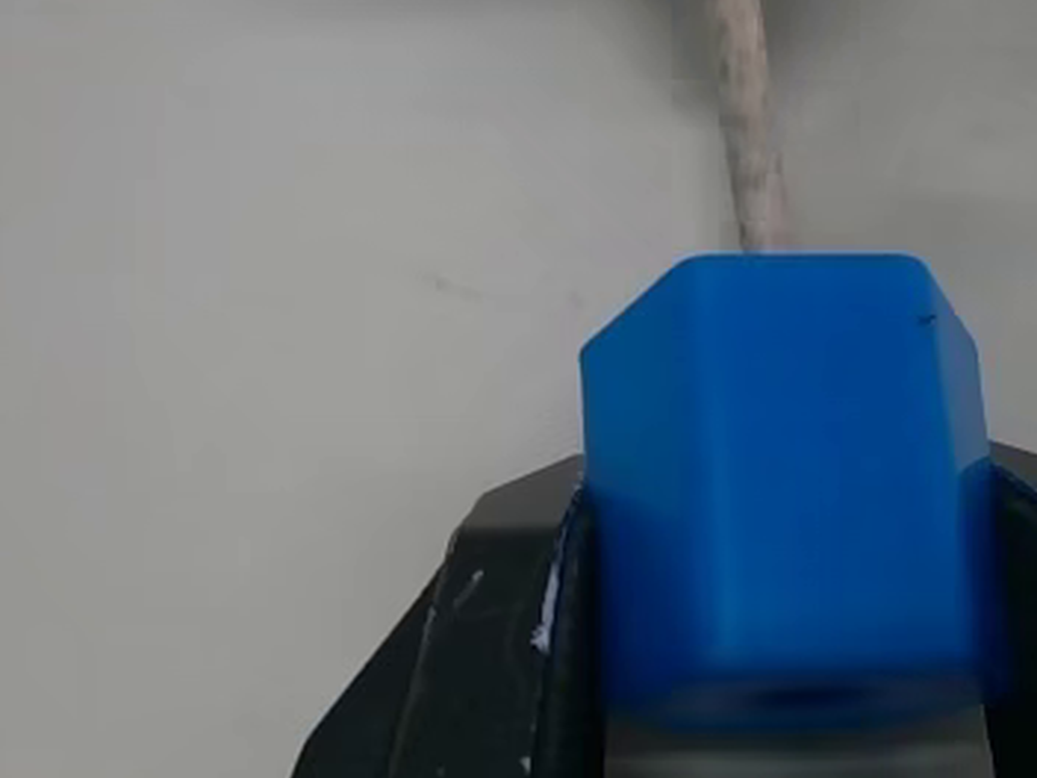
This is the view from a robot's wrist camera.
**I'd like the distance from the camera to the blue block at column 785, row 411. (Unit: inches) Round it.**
roughly 3 in

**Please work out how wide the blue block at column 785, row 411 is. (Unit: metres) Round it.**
roughly 0.03 m

